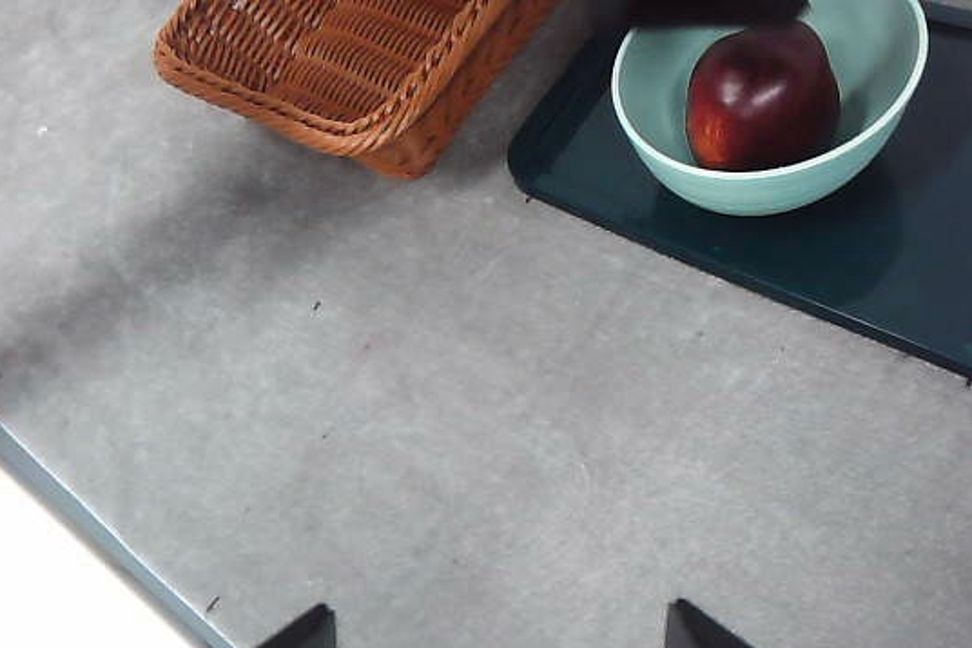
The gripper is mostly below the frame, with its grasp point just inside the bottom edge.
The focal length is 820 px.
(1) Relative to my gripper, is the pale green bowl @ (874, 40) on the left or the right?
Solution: right
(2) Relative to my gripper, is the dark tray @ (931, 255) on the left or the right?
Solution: right
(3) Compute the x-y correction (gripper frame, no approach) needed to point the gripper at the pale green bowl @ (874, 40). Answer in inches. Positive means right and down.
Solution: [6.1, -4.0]
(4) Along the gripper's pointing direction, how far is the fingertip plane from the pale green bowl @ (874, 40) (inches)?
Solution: 10.6
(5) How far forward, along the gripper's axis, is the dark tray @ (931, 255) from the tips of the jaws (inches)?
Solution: 9.1
